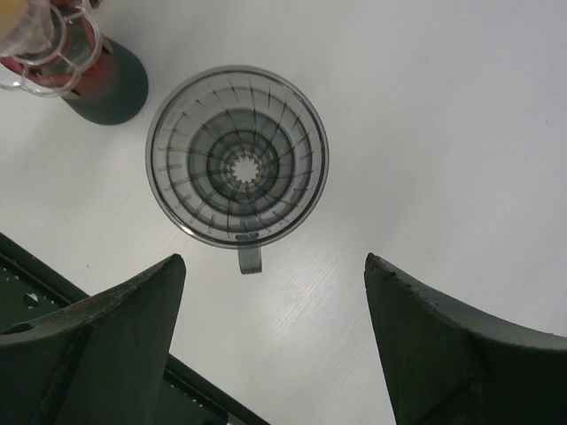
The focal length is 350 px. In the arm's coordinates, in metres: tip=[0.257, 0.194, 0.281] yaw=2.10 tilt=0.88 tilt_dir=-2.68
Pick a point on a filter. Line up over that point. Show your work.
Filter: at (236, 158)
Where the gripper would land: (267, 250)
Offset right in the image ≈ -0.020 m
Offset up in the image ≈ 0.063 m
Image right, in the arm's axes = (cos(yaw), sin(yaw)) = (cos(2.10), sin(2.10)) = (-0.505, 0.863)
Image up, in the arm's axes = (-sin(yaw), cos(yaw)) = (-0.863, -0.505)
Move = offset right * image right + offset up * image up = -0.020 * (-0.505, 0.863) + 0.063 * (-0.863, -0.505) = (-0.044, -0.049) m
Target = tip + move = (0.257, 0.194) + (-0.044, -0.049) = (0.213, 0.145) m
Distance to move = sqrt((-0.044)^2 + (-0.049)^2) = 0.066 m
Already lined up (within 0.02 m)? 0.066 >= 0.02, so no
